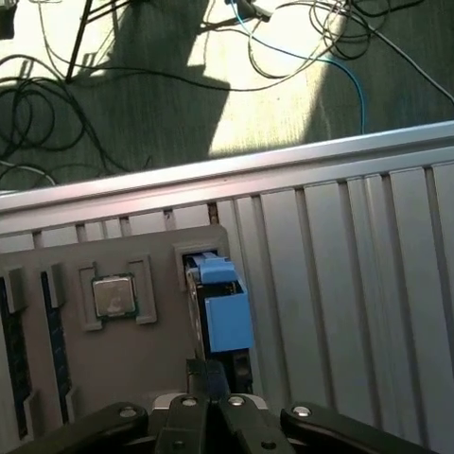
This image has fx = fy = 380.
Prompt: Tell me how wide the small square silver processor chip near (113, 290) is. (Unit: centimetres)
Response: ~3.3 centimetres

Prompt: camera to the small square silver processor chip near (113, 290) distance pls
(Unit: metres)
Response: ~0.317 metres

